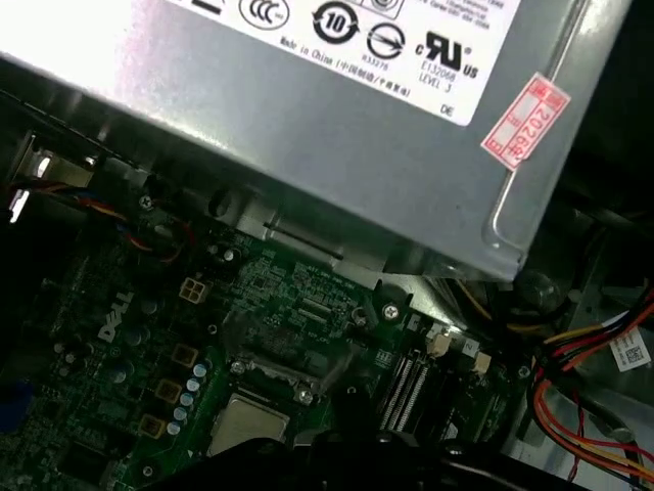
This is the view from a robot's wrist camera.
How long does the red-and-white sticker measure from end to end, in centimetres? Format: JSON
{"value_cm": 1.5}

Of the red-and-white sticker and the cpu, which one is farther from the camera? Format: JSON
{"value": "cpu"}

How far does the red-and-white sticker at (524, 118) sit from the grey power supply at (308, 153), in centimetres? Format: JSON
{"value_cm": 3.4}

